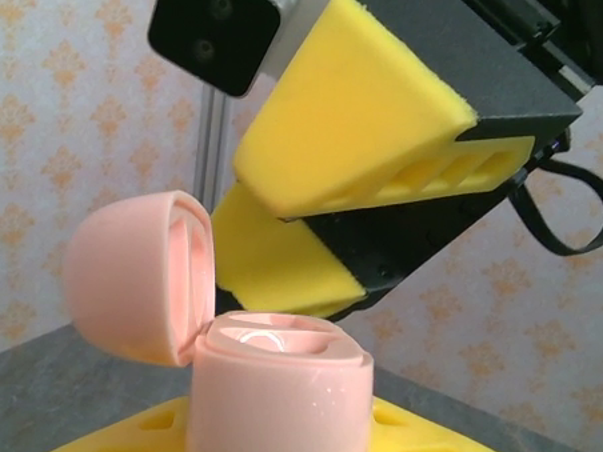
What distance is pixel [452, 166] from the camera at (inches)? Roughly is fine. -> 4 inches or so.
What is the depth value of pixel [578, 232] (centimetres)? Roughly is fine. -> It's 66 centimetres away.
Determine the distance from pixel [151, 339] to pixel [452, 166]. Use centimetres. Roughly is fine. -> Around 7 centimetres, point to point.
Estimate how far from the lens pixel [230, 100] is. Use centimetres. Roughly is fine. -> Its depth is about 84 centimetres.
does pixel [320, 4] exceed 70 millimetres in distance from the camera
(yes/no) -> yes
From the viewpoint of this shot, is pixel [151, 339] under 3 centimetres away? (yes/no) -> no
